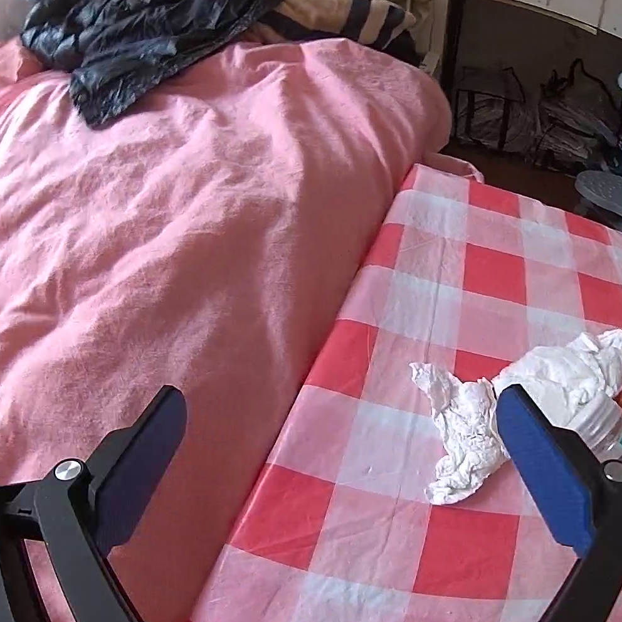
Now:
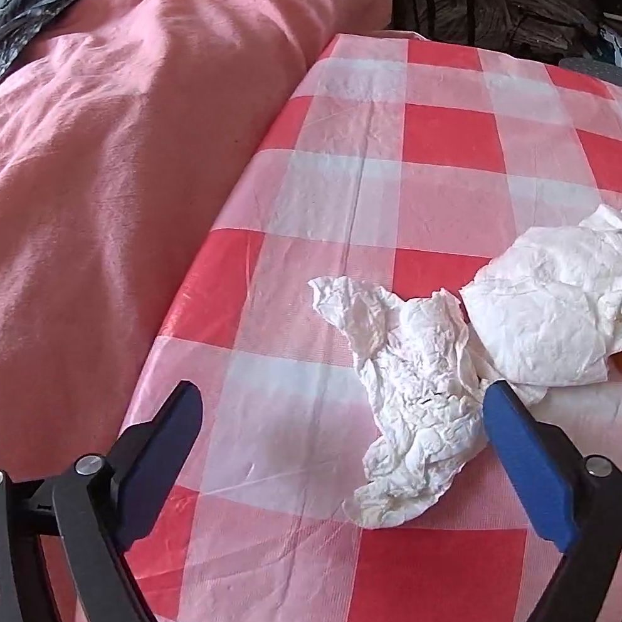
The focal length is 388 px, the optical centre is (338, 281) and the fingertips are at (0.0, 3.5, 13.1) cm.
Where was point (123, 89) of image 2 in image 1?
[273, 191]
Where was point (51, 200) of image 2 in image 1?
[224, 273]
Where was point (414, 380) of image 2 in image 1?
[466, 426]
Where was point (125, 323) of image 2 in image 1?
[283, 372]
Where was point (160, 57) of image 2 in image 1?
[299, 170]
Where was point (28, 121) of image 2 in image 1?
[181, 188]
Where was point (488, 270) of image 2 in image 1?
[509, 369]
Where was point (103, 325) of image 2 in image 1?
[268, 372]
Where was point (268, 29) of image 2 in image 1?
[367, 150]
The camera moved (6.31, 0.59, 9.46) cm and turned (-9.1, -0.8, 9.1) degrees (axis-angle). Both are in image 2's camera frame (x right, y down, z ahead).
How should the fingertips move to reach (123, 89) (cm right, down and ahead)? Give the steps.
In image 1: (273, 191)
Lens distortion: too large to triangulate
Depth by eye ≈ 17.5 cm
Right of the camera ≈ -12.2 cm
Down from the camera ≈ -10.9 cm
From the fingertips = (right, down, depth) - fingertips = (-12.2, -10.9, 17.5) - (0.0, 3.5, 13.1) = (-12.2, -14.4, 4.4) cm
Is that point where the fingertips would close? no
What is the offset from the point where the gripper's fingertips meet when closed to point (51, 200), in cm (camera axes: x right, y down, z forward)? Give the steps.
In image 1: (224, 273)
Lens distortion: too large to triangulate
Depth by eye ≈ 14.2 cm
Right of the camera ≈ -13.5 cm
Down from the camera ≈ -3.8 cm
From the fingertips = (right, down, depth) - fingertips = (-13.5, -3.8, 14.2) - (0.0, 3.5, 13.1) = (-13.5, -7.3, 1.1) cm
Is that point where the fingertips would close? no
